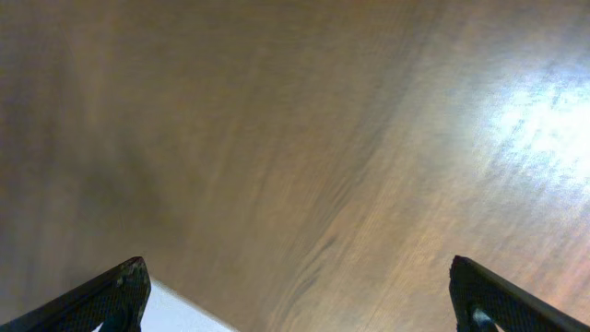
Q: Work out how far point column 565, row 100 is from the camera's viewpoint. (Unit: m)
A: ~0.261 m.
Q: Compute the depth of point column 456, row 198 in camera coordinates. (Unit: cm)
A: ~28.8 cm.
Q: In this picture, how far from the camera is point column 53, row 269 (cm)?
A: ~35.6 cm.
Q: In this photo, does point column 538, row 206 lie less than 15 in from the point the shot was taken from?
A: Yes.
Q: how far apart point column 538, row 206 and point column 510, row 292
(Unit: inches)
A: ~11.0 in.
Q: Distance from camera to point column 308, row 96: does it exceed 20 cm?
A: Yes.
